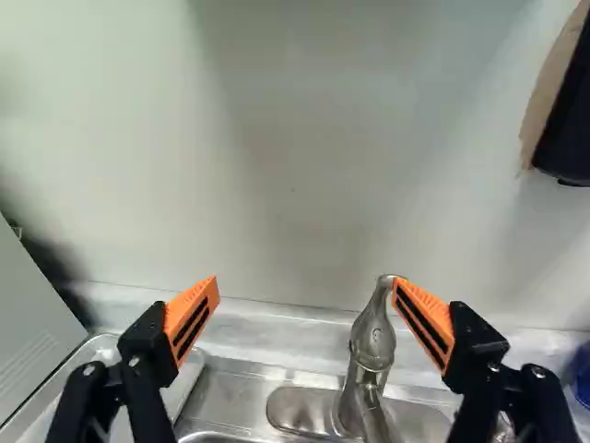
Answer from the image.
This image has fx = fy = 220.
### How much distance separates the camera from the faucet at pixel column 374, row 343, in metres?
0.216 metres

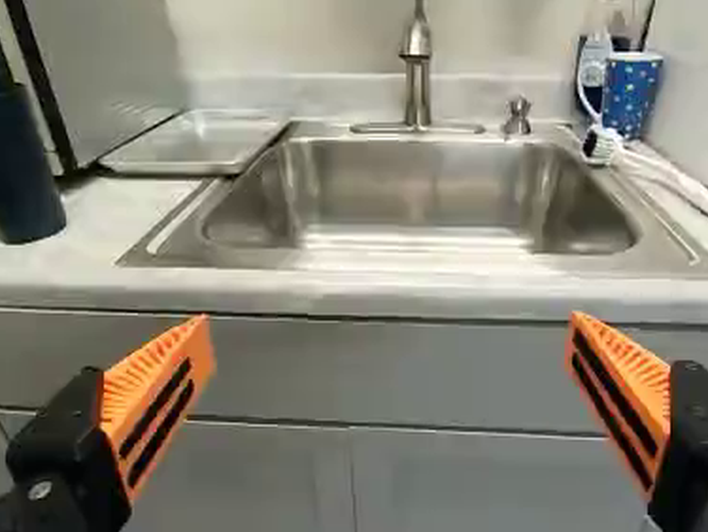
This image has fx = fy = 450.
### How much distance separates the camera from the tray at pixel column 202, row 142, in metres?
0.831 metres

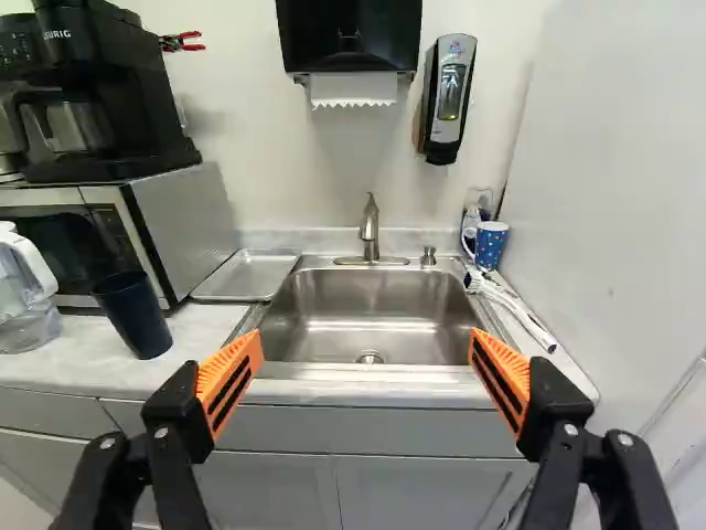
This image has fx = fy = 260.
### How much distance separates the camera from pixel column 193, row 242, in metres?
0.694 metres

